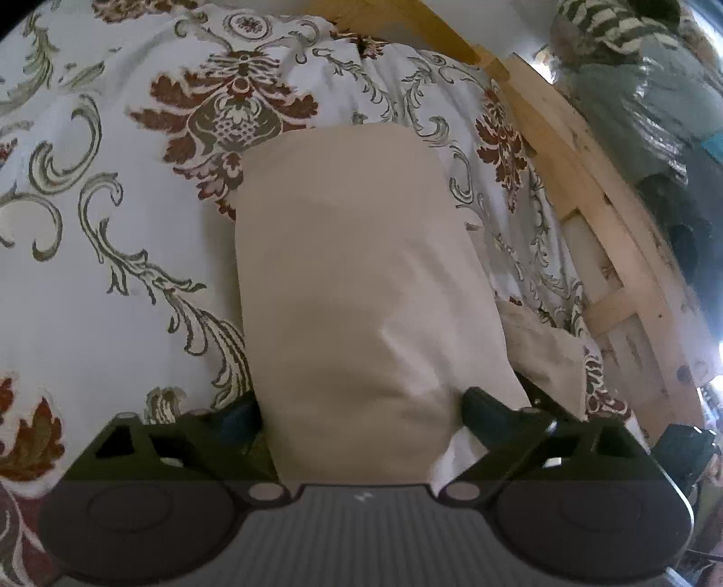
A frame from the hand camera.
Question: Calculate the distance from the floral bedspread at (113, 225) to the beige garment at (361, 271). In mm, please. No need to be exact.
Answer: 141 mm

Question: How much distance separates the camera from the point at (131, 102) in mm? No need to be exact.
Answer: 159 mm

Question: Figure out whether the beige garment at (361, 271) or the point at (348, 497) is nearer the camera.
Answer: the point at (348, 497)

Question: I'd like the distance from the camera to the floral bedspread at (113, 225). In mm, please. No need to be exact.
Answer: 143 mm

